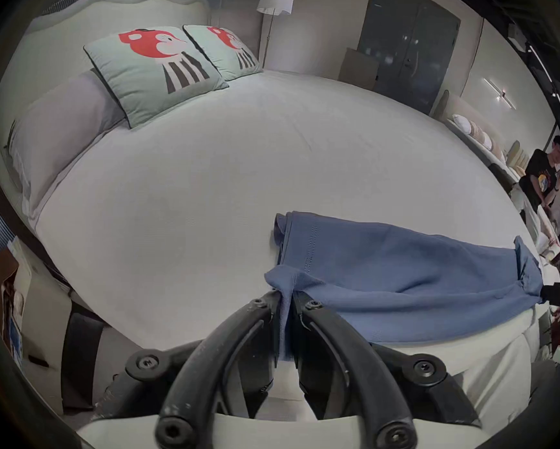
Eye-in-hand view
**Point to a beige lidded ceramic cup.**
no beige lidded ceramic cup visible

**If I'm looking through this camera, how far away is the T-shirt located at (398, 269)? A rough figure will do.**
16cm

